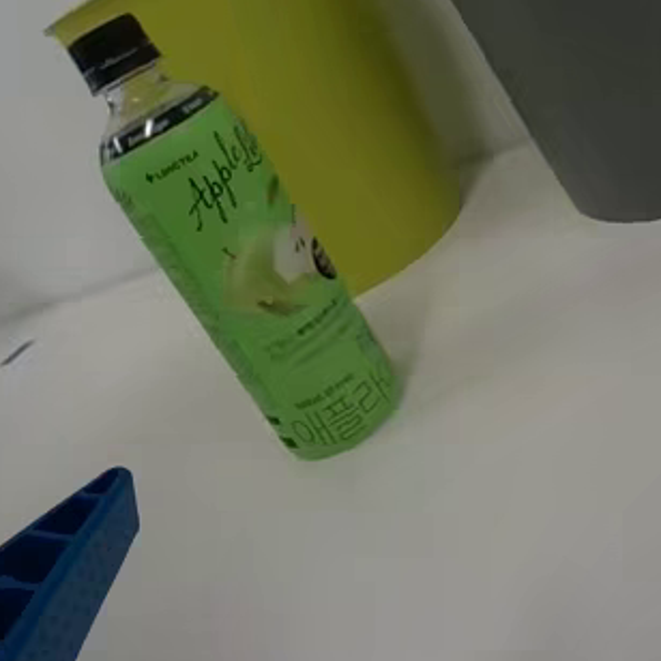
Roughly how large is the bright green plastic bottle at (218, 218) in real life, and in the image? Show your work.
Actual size ~ 20.5 cm
Endpoints: (93, 31), (363, 436)
Size in pixels = sqrt((363 - 93)**2 + (436 - 31)**2) = 487 px
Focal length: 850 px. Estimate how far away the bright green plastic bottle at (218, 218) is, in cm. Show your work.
Distance from the camera = focal length * actual size / size in pixels = 850 * 20.5 / 487 = 35.8 cm
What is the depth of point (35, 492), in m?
0.503
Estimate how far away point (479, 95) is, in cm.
62.8
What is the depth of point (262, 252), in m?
0.349
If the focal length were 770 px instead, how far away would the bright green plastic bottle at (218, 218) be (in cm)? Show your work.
Distance from the camera = focal length * actual size / size in pixels = 770 * 20.5 / 487 = 32.4 cm
